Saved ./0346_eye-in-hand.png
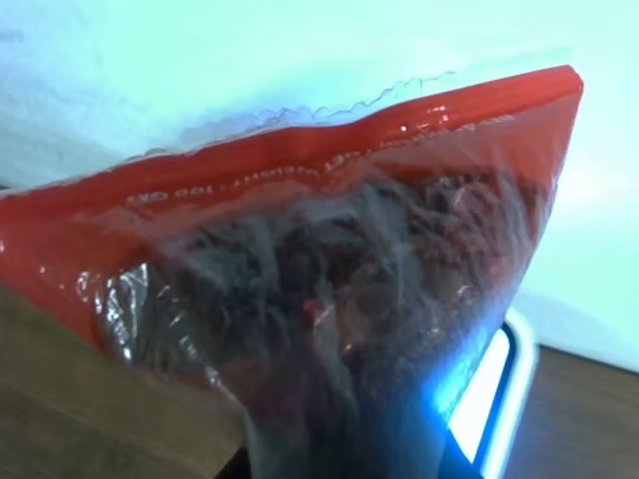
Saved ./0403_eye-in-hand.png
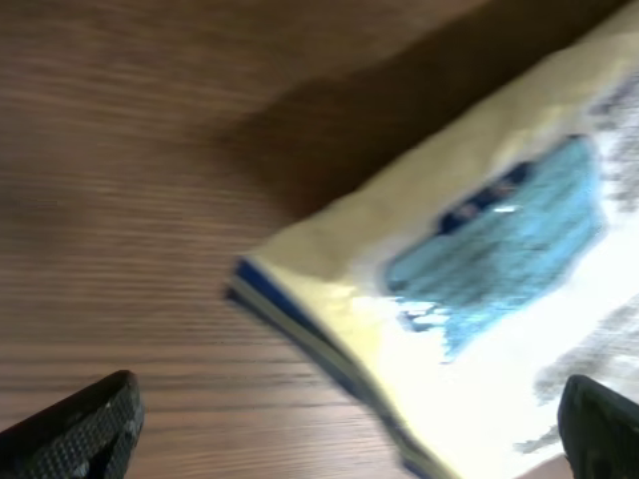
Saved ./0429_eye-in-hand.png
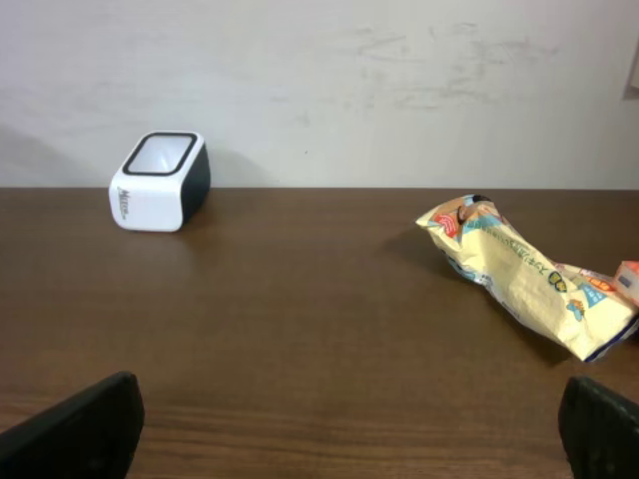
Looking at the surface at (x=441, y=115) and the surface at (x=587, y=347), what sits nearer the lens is the surface at (x=587, y=347).
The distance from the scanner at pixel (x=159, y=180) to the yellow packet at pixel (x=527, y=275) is 407 mm.
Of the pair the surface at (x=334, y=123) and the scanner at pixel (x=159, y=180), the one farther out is the surface at (x=334, y=123).
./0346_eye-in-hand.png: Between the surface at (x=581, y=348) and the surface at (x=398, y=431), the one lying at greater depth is the surface at (x=581, y=348).
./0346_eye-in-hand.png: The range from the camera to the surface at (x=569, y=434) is 252 mm.
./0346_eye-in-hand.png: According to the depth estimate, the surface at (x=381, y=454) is 61 mm from the camera.
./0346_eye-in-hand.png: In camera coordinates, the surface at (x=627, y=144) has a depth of 168 mm.
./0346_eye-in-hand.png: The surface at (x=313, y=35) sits 190 mm from the camera.
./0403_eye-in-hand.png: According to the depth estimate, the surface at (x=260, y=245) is 128 mm from the camera.
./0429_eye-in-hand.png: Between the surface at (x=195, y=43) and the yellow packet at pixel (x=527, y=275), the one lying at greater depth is the surface at (x=195, y=43).
